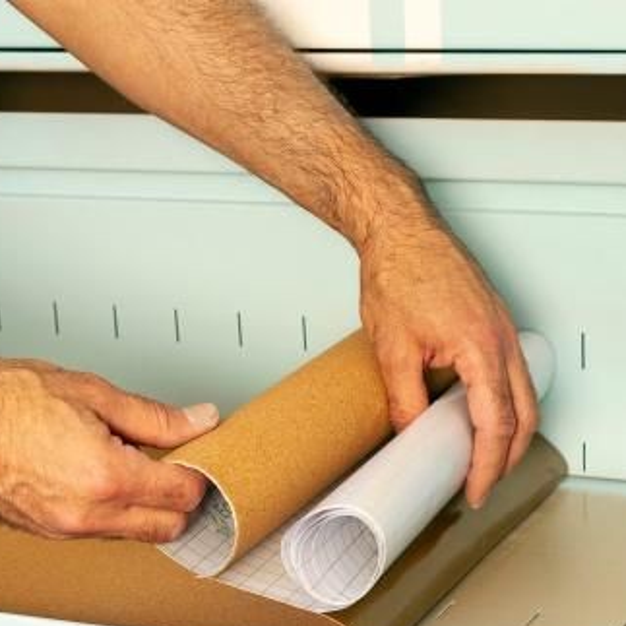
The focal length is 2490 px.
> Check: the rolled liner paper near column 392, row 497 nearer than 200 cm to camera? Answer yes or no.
yes
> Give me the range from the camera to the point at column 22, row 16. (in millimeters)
1459
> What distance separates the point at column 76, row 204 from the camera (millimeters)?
1555
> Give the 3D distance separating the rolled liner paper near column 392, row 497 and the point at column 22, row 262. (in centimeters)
44.7
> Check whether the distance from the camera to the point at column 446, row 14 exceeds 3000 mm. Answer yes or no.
no
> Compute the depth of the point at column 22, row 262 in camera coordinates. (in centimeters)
158.7
